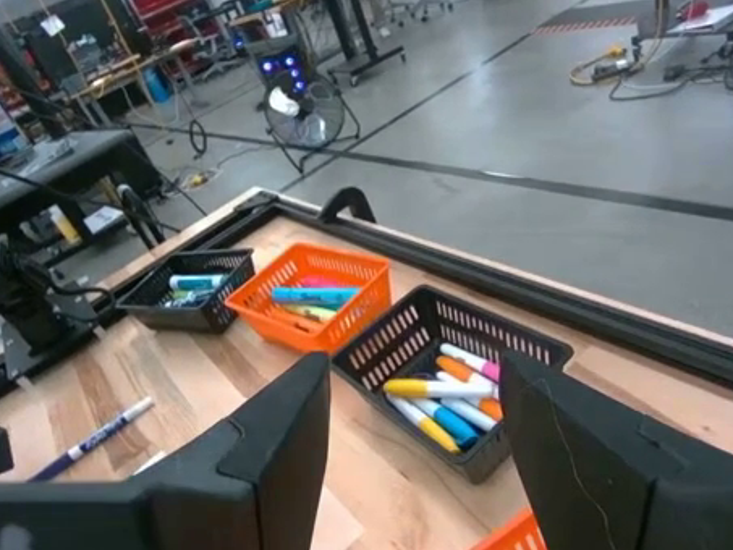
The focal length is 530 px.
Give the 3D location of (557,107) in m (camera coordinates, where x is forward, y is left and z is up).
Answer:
(2.932, -1.067, 0.936)

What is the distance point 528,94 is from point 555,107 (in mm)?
341

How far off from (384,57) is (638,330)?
484.1cm

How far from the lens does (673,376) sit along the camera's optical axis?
36.0cm

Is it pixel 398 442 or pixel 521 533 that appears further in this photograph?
pixel 398 442

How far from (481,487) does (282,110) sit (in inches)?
135.28

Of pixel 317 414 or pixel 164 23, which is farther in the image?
pixel 164 23

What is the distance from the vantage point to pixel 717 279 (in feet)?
5.078

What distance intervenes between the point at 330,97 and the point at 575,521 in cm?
369.7

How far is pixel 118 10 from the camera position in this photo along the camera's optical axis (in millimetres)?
4581

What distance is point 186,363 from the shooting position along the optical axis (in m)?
0.584

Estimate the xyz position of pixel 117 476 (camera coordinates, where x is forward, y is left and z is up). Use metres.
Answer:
(0.472, 0.227, -0.183)

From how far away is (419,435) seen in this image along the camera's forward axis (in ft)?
1.147

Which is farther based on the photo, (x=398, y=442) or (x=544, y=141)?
(x=544, y=141)

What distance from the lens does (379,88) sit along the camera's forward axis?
4.408m

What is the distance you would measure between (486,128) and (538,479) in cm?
312.2

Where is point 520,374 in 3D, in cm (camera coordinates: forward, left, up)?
(9.3, -2.7, -1.8)

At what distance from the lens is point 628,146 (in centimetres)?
233.7

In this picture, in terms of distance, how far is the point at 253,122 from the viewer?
15.020 feet

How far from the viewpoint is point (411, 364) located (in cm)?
45.0

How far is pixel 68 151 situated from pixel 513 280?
108.3 centimetres

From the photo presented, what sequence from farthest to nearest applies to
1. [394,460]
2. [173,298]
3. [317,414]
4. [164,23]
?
[164,23]
[173,298]
[394,460]
[317,414]

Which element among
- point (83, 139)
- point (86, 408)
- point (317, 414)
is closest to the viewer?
point (317, 414)
